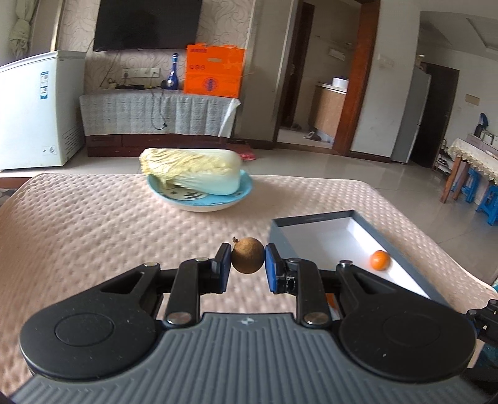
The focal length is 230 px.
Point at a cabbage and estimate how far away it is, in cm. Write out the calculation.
Position in the image: (204, 170)
Opposite edges: (188, 187), (191, 149)
Apparent size = √((191 − 188)² + (187 − 149)²) = 38 px
Real size ≈ 7.1 cm
Depth = focal length × real size ÷ apparent size = 230 × 7.1 ÷ 38 = 43.0 cm
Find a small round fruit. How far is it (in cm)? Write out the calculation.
Position in the image: (248, 254)
Opposite edges: (248, 237), (248, 273)
Apparent size = 273 − 237 = 36 px
Real size ≈ 2.2 cm
Depth = focal length × real size ÷ apparent size = 230 × 2.2 ÷ 36 = 14.1 cm
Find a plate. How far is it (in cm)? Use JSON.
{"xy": [194, 202], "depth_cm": 38.9}
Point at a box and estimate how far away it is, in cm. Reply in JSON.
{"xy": [213, 69], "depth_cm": 145.6}
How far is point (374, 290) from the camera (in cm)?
7.9
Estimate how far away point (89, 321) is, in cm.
4.9
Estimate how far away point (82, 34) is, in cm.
127.9
